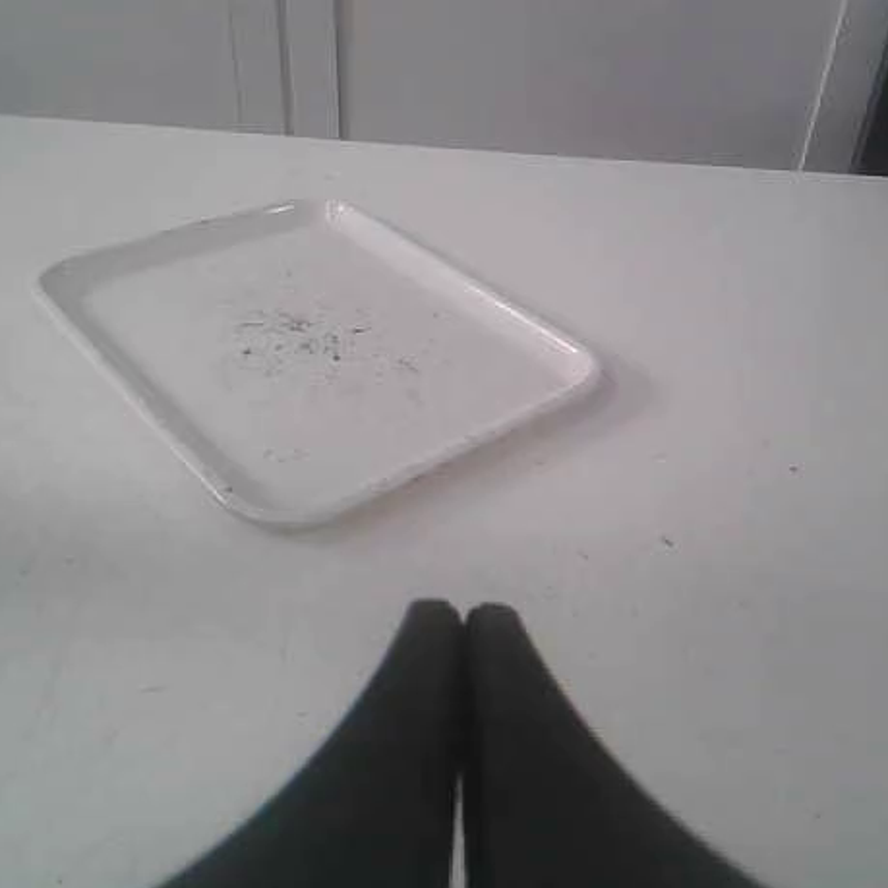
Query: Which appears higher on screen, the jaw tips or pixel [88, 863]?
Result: the jaw tips
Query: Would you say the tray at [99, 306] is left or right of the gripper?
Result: left
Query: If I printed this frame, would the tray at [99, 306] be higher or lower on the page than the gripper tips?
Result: higher
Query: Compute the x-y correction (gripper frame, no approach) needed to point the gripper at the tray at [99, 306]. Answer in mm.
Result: 182 mm left; 45 mm down
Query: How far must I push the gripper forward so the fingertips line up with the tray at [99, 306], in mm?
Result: about 385 mm
